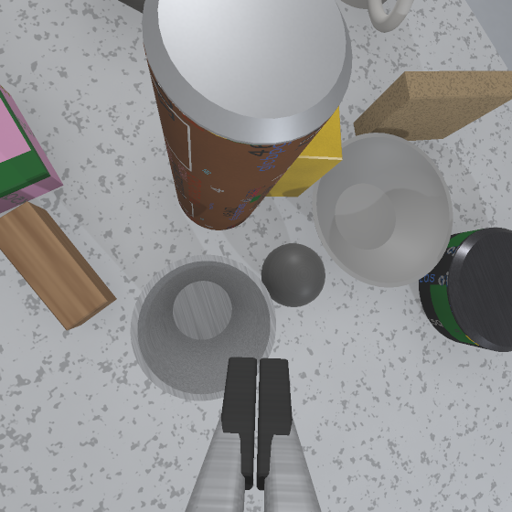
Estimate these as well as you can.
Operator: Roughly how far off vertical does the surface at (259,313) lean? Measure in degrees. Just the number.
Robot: 6
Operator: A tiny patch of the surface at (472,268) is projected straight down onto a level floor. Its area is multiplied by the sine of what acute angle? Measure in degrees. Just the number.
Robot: 90
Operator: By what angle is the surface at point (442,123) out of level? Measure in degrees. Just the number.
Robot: 90
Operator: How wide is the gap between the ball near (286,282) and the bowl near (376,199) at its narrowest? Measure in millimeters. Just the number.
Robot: 6
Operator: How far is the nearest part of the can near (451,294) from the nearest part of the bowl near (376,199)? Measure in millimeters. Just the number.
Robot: 4
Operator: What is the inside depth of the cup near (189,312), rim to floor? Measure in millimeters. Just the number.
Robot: 68
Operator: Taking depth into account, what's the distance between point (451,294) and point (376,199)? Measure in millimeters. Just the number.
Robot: 82
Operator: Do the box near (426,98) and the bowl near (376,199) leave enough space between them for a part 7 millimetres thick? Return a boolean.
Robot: False
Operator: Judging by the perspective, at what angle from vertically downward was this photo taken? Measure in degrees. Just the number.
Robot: 12
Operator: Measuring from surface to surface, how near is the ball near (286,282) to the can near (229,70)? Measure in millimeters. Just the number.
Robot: 26
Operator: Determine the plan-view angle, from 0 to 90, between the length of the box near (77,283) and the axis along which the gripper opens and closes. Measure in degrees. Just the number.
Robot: 50
